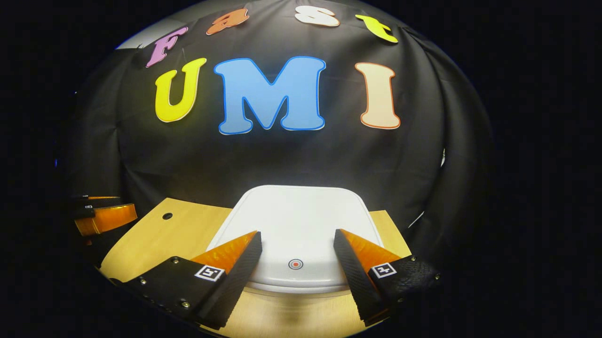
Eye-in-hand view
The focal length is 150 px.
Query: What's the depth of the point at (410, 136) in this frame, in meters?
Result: I'd say 0.437m.
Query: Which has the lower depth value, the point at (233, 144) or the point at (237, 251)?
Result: The point at (237, 251) is the nearer one.
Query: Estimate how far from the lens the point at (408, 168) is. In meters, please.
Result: The depth is 0.492m.
